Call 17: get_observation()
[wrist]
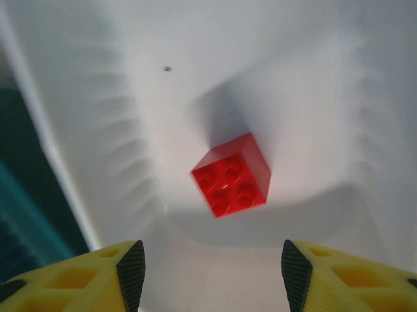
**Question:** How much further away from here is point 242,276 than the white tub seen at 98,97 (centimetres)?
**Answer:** ~2.7 cm

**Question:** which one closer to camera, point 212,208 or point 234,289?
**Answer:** point 212,208

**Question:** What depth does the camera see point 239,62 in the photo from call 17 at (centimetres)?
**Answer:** ~14.9 cm

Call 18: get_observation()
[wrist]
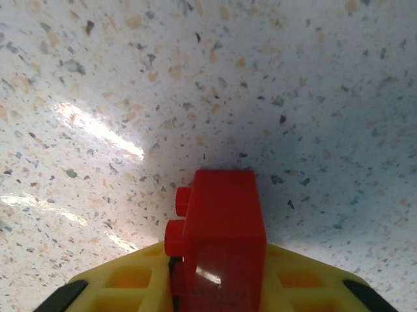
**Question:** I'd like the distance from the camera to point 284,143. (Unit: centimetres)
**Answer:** ~8.0 cm

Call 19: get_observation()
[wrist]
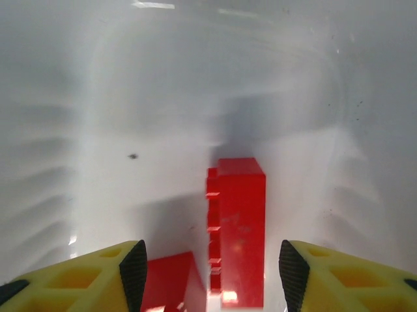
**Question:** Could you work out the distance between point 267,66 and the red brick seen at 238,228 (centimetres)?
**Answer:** ~7.6 cm

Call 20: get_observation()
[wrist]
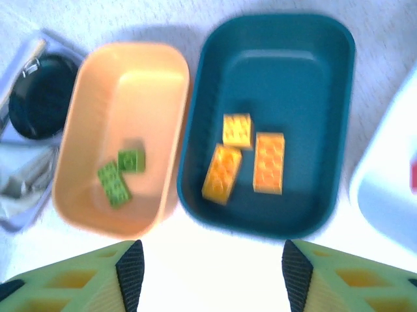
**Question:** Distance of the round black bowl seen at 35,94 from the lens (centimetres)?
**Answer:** ~43.2 cm

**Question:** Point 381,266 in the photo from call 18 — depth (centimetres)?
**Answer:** ~10.2 cm

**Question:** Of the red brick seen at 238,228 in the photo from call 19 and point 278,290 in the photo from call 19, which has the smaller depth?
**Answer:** the red brick seen at 238,228 in the photo from call 19

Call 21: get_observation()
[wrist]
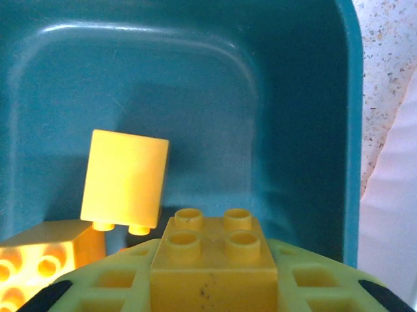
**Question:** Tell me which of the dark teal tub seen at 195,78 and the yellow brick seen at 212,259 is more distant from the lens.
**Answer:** the dark teal tub

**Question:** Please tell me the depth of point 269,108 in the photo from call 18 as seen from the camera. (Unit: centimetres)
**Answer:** ~7.5 cm

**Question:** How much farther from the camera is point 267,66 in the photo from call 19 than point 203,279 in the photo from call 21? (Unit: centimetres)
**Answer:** 6.1 cm

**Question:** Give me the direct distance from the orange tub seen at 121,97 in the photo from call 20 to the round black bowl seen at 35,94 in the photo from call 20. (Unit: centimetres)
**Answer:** ~16.6 cm

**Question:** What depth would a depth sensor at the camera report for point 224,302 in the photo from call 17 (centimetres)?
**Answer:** ~16.5 cm

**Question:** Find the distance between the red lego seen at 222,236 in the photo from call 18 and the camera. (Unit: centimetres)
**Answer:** ~5.9 cm

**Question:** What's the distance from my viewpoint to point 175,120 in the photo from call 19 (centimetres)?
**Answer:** ~12.8 cm

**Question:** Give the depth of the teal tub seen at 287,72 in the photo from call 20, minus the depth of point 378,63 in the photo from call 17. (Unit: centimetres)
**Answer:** 19.5 cm

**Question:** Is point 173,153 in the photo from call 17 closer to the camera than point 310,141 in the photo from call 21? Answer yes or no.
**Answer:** no

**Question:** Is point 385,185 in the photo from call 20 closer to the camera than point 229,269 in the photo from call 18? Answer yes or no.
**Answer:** no

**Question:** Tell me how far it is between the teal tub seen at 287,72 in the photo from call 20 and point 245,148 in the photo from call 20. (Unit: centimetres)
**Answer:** ~11.4 cm

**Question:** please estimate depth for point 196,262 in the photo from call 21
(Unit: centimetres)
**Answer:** ~6.4 cm

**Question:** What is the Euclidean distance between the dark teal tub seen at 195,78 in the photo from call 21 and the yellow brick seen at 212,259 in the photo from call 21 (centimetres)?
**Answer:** ~10.3 cm

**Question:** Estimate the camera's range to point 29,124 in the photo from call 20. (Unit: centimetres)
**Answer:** ~42.1 cm

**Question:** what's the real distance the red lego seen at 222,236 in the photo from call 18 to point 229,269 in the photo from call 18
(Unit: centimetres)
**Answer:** ~0.9 cm

